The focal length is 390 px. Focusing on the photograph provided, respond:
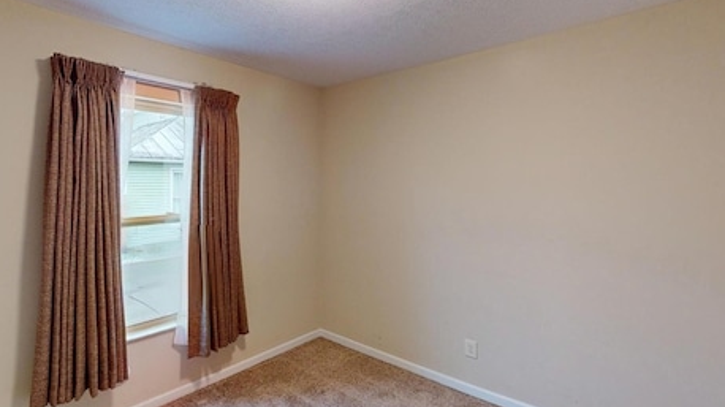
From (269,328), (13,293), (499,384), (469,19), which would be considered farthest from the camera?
(269,328)

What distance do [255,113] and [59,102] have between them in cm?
131

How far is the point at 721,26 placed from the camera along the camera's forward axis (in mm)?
1982

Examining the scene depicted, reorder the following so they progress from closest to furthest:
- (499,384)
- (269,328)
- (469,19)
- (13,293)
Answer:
1. (13,293)
2. (469,19)
3. (499,384)
4. (269,328)

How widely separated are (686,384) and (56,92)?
3.30m

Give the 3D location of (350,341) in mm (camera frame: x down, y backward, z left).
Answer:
(1174, -3261, 126)

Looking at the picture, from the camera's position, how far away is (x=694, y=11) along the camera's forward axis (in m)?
2.03

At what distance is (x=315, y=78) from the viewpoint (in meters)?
3.11

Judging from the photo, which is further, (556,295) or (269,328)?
(269,328)

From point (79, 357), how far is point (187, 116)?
4.87 ft

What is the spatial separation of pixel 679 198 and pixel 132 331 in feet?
9.71

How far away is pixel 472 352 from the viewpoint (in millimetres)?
2639

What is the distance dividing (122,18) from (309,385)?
8.09 feet

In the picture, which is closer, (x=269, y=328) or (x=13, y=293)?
(x=13, y=293)

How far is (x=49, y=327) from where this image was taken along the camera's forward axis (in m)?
1.65

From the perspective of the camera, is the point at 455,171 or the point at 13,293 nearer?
the point at 13,293

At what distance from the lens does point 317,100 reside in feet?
11.2

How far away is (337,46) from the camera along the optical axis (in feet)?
7.94

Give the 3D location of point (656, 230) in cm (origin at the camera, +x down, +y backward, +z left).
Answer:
(14, -211, -140)

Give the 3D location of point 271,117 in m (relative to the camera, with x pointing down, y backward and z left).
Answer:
(-0.65, -2.97, 0.72)

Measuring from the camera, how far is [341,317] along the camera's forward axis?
3.33 m

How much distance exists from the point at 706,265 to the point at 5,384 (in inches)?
131

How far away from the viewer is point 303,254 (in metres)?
3.31
